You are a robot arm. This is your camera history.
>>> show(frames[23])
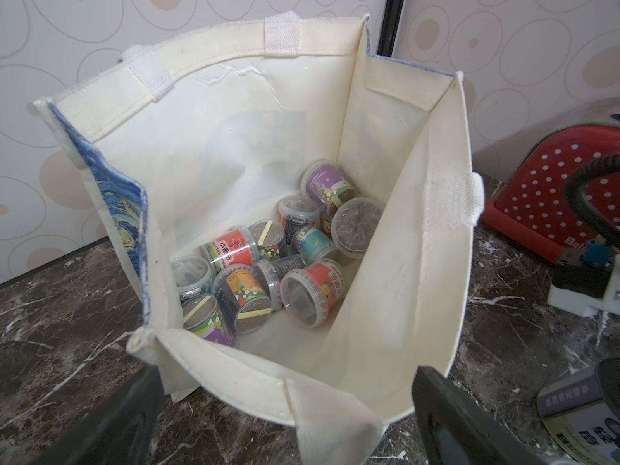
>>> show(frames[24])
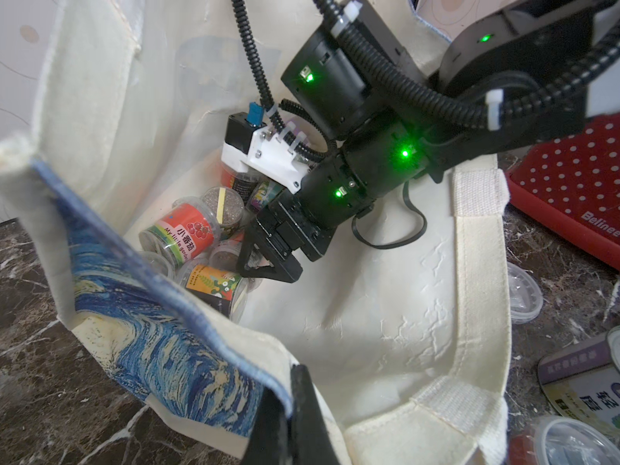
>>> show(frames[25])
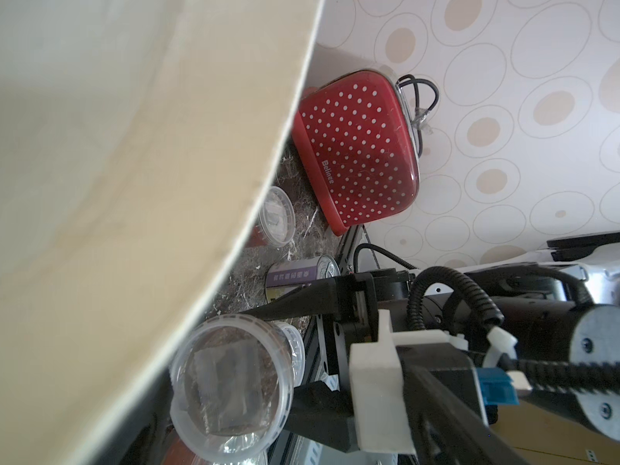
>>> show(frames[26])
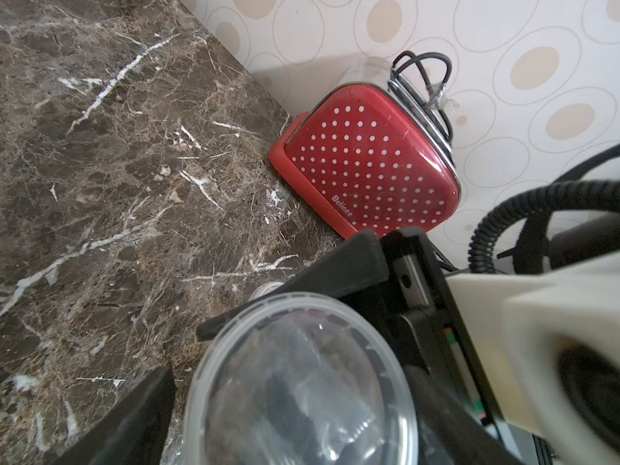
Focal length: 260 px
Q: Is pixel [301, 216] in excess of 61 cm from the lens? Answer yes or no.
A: no
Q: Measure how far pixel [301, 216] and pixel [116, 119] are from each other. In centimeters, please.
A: Close to 27.8 cm.
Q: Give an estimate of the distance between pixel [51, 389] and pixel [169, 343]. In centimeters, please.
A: Straight line: 8.5 cm.
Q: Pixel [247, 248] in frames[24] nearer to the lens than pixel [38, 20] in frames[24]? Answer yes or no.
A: yes
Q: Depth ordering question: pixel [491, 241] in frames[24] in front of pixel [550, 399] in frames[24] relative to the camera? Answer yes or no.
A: yes
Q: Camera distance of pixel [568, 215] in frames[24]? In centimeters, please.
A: I'd estimate 42.5 cm.
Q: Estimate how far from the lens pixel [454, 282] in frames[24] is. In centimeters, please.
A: Approximately 21.2 cm.
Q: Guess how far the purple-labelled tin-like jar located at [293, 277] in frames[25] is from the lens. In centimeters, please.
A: It's 33.9 cm away.
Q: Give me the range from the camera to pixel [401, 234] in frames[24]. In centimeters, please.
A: 25.2 cm or so.
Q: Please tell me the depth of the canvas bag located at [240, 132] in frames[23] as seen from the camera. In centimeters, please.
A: Somewhere near 33.8 cm.
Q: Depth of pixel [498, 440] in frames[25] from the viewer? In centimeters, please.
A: About 6.7 cm.
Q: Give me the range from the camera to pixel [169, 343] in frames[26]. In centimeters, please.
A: Roughly 24.0 cm.
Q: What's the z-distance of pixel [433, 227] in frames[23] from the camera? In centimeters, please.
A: I'd say 18.5 cm.
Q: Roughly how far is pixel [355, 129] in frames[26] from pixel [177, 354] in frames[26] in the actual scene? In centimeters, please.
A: Close to 32.3 cm.
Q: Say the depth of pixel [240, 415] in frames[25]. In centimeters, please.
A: Depth: 13.6 cm.
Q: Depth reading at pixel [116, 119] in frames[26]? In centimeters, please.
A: Pixel [116, 119] in frames[26] sits about 29.2 cm away.
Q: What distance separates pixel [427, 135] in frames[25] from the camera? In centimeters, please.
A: Maybe 63.8 cm.
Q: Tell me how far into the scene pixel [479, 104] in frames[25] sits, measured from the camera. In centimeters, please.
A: It's about 58.0 cm away.
